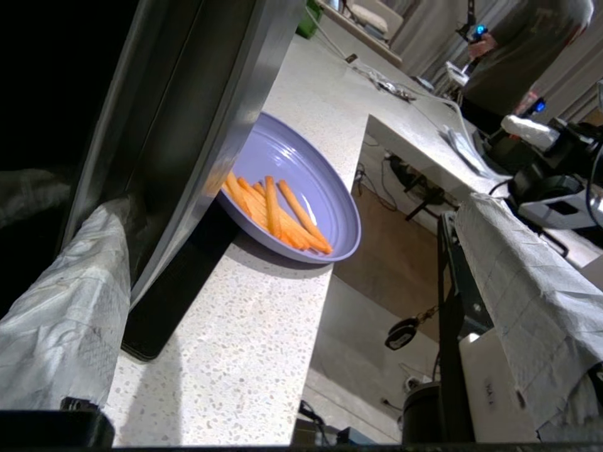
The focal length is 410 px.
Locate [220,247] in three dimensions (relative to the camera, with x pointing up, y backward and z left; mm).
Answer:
(-17, -320, 65)

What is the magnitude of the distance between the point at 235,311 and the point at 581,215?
0.555 metres

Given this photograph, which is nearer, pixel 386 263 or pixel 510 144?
pixel 510 144

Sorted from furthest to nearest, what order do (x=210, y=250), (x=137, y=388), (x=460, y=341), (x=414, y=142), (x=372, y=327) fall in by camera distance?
(x=372, y=327), (x=414, y=142), (x=460, y=341), (x=210, y=250), (x=137, y=388)

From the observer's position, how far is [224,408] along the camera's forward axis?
24.1 centimetres

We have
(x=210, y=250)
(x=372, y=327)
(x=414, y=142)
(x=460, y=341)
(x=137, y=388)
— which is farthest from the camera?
(x=372, y=327)

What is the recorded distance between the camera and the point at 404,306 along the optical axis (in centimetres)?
186.3

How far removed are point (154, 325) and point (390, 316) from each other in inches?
63.74

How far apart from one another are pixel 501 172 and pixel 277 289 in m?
0.814

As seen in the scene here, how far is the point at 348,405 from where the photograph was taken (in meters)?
1.326

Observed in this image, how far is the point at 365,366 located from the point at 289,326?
127.3 cm

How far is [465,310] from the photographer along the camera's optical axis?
563 mm

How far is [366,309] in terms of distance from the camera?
1696 mm

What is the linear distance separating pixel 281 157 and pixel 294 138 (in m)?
0.031

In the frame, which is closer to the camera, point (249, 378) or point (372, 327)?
point (249, 378)

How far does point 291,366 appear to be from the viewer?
0.291 meters

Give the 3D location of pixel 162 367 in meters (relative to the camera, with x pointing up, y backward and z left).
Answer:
(-0.084, -0.234, 0.082)

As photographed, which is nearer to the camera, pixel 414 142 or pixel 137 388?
pixel 137 388

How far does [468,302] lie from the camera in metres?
0.578

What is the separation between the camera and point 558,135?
597mm

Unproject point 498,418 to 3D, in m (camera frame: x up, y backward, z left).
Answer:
(-0.197, -0.429, -0.200)

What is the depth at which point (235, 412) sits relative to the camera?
0.244m

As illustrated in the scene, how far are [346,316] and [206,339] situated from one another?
1.366m
